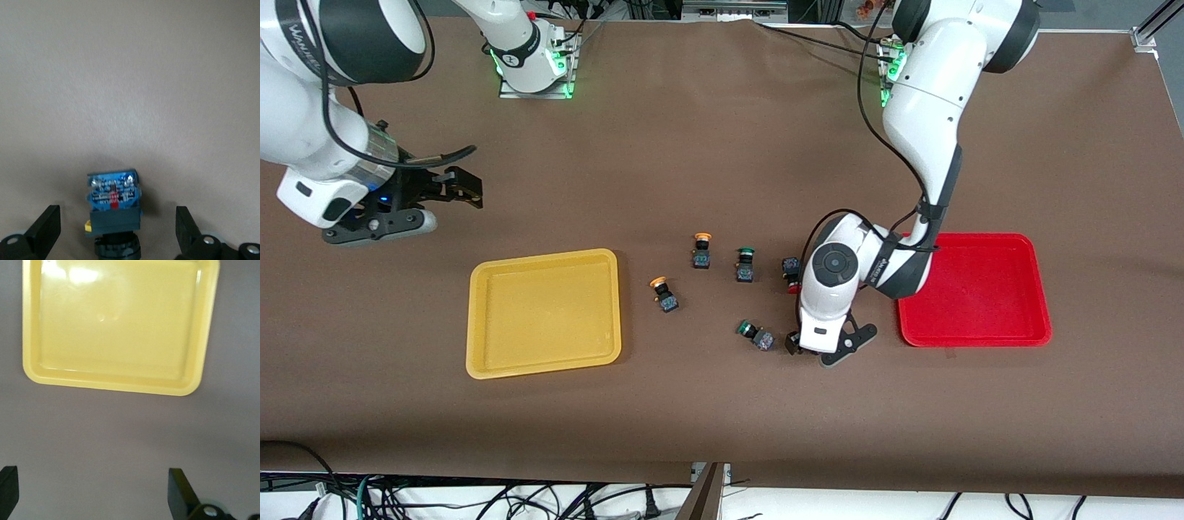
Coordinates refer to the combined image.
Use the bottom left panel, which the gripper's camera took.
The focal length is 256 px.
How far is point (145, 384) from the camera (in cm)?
49.1
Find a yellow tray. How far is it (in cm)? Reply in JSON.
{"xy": [114, 314], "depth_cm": 48.0}
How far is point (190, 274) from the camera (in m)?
0.457
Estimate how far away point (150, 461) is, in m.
0.545
